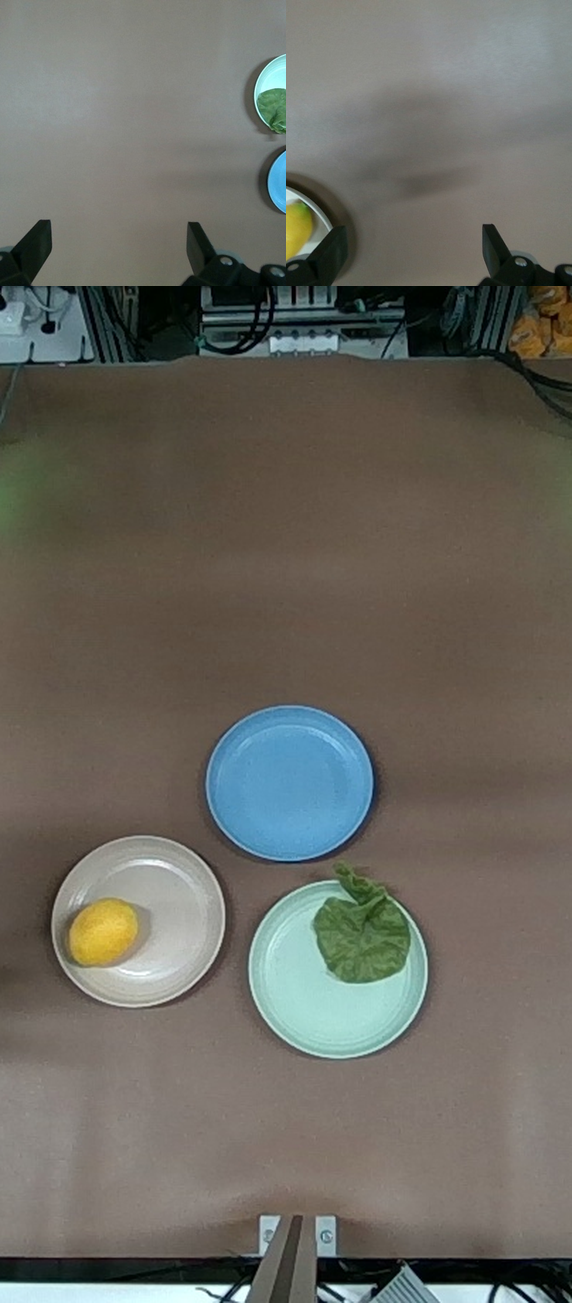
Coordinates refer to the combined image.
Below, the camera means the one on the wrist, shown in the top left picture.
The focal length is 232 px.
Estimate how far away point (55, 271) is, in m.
0.633
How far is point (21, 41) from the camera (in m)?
0.568
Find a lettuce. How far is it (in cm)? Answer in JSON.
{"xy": [278, 109], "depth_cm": 58.6}
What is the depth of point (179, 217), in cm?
62.3
